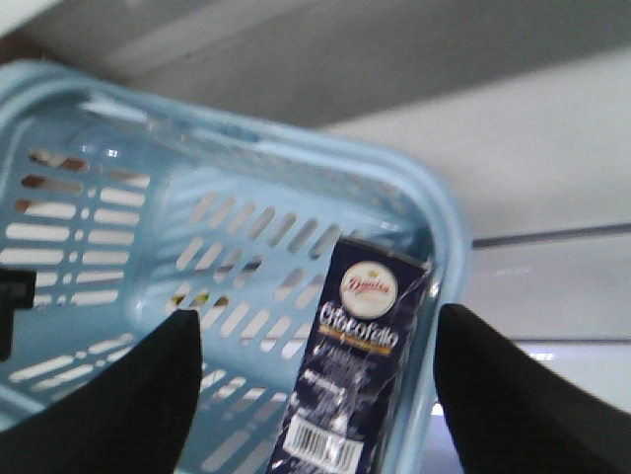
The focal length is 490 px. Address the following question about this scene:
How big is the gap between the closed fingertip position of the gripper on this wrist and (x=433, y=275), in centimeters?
9.7

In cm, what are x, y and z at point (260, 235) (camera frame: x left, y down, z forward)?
(4.4, 1.3, 38.8)

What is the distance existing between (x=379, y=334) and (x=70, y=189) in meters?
0.261

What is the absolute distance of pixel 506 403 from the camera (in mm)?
81

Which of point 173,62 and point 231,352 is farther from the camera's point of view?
point 173,62

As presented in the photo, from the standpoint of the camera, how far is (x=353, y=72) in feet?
1.614

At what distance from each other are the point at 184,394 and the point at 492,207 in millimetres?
296

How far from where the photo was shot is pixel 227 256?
39.7 centimetres

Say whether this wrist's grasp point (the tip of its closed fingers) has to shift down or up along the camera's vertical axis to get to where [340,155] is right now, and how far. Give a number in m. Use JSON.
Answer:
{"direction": "up", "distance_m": 0.060}

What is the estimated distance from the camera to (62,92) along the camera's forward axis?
25.9 cm

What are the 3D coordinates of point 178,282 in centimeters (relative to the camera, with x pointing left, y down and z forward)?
(11.5, 5.3, 40.8)

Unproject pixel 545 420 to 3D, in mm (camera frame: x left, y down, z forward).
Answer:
(-33, 29, 71)

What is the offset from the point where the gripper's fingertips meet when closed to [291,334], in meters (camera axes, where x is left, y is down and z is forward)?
(0.019, 0.056, 0.248)

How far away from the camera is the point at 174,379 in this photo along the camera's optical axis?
9.8 cm

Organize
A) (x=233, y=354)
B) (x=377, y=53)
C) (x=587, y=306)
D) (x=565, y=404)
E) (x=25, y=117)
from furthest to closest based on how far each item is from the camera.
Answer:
(x=377, y=53) → (x=233, y=354) → (x=587, y=306) → (x=25, y=117) → (x=565, y=404)

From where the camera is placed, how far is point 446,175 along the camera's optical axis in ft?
1.270

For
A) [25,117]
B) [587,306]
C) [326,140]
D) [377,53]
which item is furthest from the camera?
[377,53]

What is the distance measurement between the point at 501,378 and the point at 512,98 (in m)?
0.352

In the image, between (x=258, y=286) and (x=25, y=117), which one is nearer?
(x=25, y=117)

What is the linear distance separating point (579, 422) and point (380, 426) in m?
0.142

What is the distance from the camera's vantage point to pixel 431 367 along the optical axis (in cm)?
19.9

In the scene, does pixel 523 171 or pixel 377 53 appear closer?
pixel 523 171

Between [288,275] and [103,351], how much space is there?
146 mm

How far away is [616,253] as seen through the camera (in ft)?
1.008

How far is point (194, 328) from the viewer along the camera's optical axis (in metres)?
0.111

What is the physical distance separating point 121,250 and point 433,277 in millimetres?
284

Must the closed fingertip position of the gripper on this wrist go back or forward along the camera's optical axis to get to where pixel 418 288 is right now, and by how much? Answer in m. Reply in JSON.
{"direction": "forward", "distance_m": 0.082}
